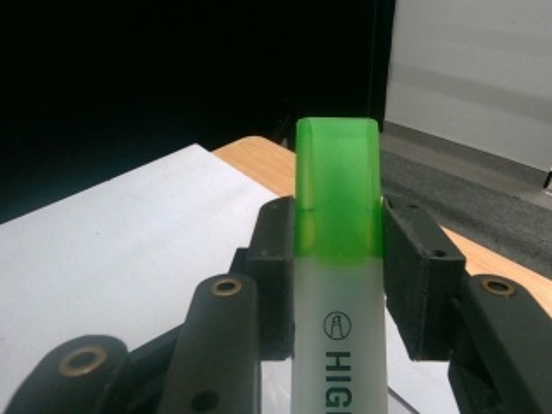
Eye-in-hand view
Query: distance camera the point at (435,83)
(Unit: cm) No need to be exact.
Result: 156 centimeters.
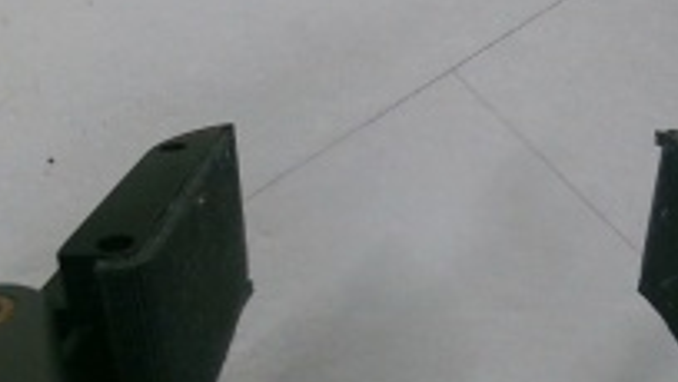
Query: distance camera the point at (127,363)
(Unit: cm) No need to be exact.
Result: 8 centimeters.
